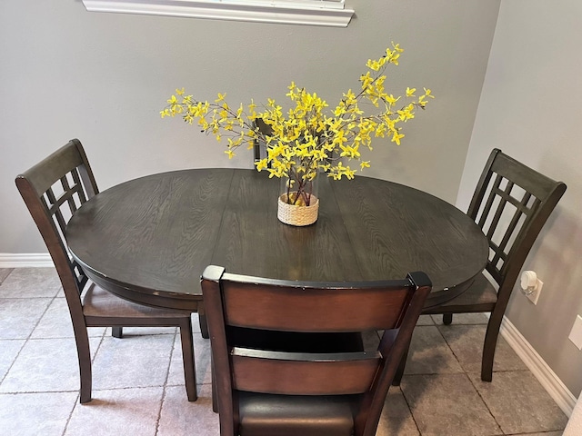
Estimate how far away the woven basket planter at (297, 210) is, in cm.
143.7
